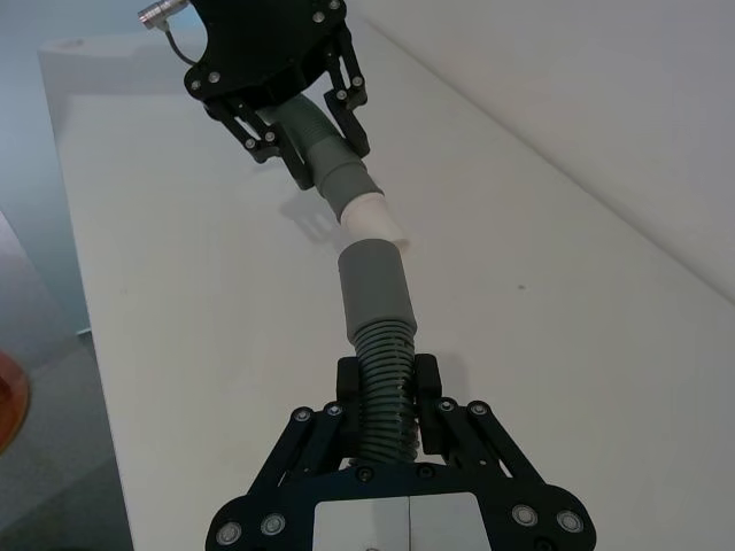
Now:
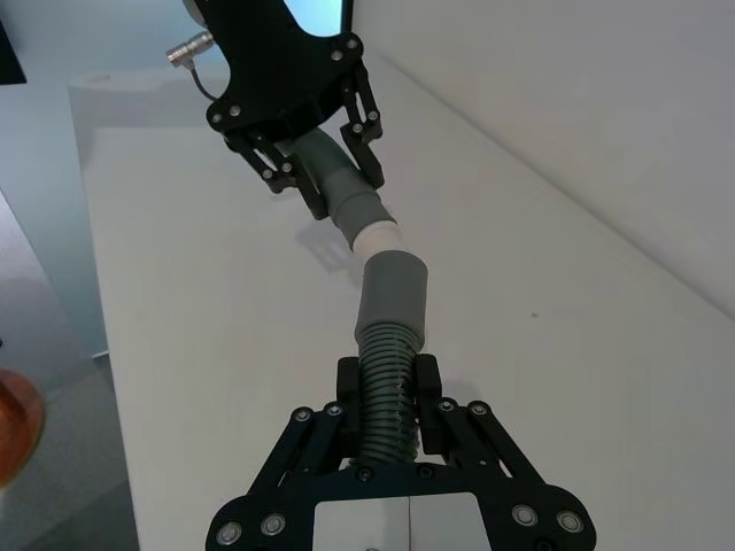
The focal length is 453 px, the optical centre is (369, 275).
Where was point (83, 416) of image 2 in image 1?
[69, 392]
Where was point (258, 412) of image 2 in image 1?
[245, 384]
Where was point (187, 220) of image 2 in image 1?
[169, 192]
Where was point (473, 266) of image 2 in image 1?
[460, 238]
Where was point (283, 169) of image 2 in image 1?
[266, 138]
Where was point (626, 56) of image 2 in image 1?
[617, 22]
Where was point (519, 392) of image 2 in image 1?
[505, 361]
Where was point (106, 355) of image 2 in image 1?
[89, 332]
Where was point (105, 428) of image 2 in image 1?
[92, 405]
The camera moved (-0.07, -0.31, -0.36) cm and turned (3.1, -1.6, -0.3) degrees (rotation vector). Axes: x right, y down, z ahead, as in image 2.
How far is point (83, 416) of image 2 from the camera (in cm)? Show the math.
Same point in image 1: (69, 392)
Lens distortion: small
Without the rotation = (69, 392) rotated by (-3.1, 1.6, 0.3) degrees = (82, 415)
Shift in x = 82 - 83 = -1 px, too small to triangulate
Depth by eye ≈ 111.3 cm
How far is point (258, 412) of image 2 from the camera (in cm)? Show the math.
Same point in image 1: (245, 384)
Lens distortion: small
Without the rotation = (245, 384) rotated by (-3.1, 1.6, 0.3) degrees = (256, 409)
Shift in y = 409 - 412 = -3 px, too small to triangulate
Depth by eye ≈ 28.9 cm
